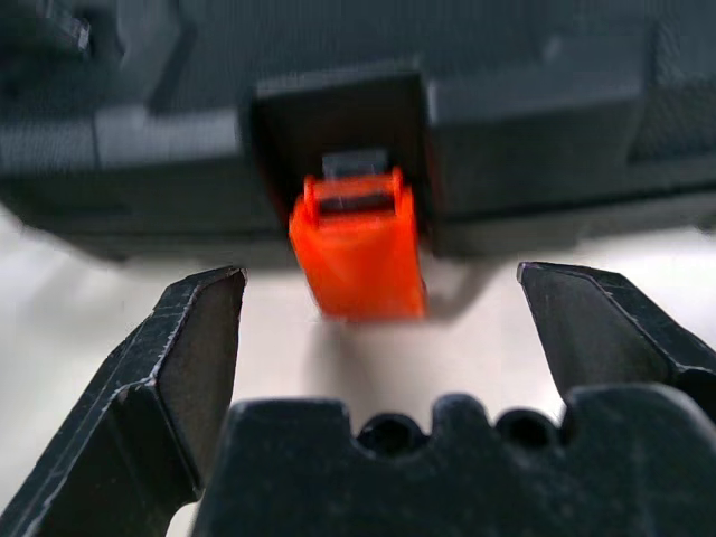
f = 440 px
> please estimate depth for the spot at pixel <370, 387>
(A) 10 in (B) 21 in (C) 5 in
(C)
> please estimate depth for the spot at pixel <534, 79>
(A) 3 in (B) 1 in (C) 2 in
(A)
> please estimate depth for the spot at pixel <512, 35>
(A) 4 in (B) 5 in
(A)
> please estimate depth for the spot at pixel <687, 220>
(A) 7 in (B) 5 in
(B)
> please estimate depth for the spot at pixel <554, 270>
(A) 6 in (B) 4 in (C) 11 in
(B)
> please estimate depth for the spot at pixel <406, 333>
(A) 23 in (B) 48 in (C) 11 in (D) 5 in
(D)
